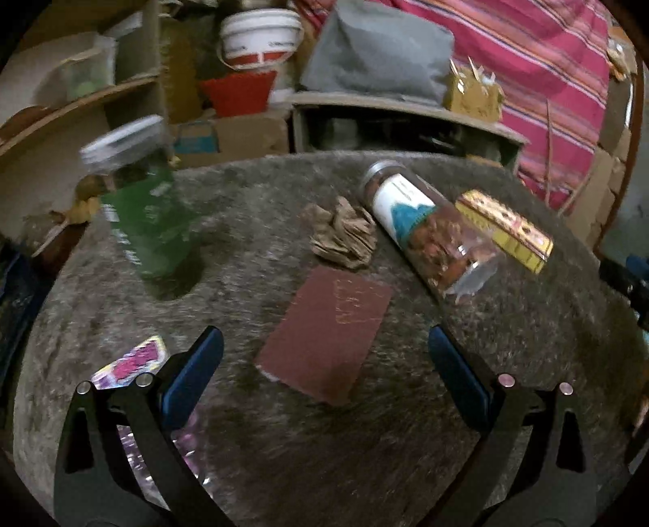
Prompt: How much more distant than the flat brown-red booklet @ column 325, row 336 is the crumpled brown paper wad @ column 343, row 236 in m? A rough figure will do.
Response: 0.04

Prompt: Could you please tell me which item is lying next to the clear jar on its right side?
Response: A yellow box with red details

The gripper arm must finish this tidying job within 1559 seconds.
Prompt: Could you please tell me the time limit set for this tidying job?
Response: The time limit for this job is 1559 seconds.

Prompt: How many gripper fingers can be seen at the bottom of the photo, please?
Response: Two

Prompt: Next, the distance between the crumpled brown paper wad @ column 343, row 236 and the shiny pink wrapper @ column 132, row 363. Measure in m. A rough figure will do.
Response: 0.17

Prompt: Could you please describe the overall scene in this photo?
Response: A black two-fingered gripper reaches over a dark, mottled grey surface holding several small items, including a green-labelled jar, a clear jar lying on its side, a flat brown-red booklet and a crumpled brown paper wad. Behind it are shelves, a white bucket, a grey bag-like item and a pink striped cloth.

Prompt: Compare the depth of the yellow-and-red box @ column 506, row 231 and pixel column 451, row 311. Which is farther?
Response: yellow-and-red box @ column 506, row 231

